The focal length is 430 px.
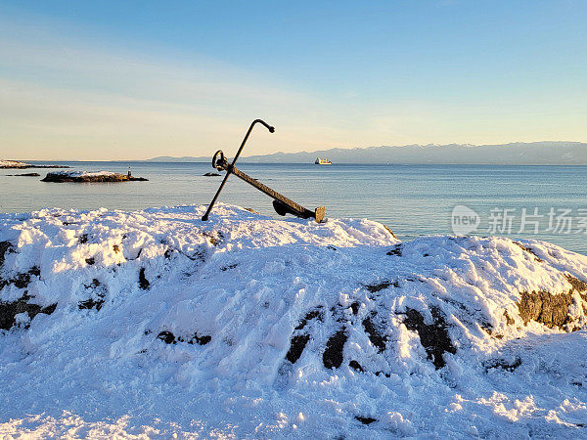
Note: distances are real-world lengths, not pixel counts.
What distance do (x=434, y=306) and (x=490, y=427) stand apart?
229cm

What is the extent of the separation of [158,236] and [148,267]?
3.12 ft

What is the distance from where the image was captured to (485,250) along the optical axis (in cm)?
845

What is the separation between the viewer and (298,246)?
349 inches

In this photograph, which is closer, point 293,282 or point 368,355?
point 368,355

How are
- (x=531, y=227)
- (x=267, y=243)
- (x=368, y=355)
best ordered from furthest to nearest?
(x=531, y=227), (x=267, y=243), (x=368, y=355)

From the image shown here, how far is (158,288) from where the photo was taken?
25.0 ft

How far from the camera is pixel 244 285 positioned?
7.16 m

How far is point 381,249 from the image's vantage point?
380 inches

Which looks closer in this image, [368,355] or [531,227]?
[368,355]

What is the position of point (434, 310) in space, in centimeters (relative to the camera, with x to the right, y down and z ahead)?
(226, 145, 692)

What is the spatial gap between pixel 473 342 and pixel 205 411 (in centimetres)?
404

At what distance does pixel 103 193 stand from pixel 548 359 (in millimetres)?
52422

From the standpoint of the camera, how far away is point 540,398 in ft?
18.2

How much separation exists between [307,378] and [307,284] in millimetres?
1865

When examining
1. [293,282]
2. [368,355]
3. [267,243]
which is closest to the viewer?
[368,355]

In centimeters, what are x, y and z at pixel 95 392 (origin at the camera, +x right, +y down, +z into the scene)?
(-257, 224, 543)

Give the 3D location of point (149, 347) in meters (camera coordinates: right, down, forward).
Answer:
(-2.18, 1.92, 6.33)

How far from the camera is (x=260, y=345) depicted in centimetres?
618

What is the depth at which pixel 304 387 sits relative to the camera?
5572 millimetres

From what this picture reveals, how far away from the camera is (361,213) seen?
34.7 metres

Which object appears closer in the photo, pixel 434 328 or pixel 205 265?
pixel 434 328

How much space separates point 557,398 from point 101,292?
709 cm
